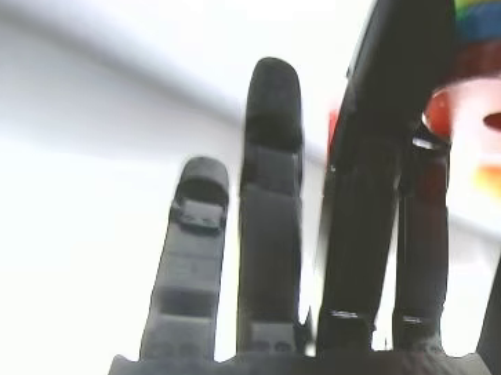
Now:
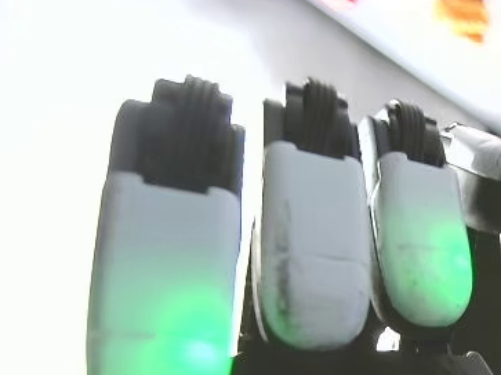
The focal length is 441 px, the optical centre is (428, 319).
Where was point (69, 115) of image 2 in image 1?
[21, 319]
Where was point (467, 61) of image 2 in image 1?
[493, 201]
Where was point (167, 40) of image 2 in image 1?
[142, 211]
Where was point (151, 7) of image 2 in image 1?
[121, 177]
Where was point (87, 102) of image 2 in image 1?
[44, 300]
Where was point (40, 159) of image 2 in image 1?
out of view
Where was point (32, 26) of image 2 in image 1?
out of view
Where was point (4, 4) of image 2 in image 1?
out of view
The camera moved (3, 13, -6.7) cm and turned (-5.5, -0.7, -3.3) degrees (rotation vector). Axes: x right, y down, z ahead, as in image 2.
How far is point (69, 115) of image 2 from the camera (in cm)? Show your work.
In image 1: (21, 319)
Lens distortion: too large to triangulate
Estimated depth ≈ 35.7 cm
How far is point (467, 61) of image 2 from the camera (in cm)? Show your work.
In image 1: (493, 201)
Lens distortion: too large to triangulate
Estimated depth ≈ 45.5 cm
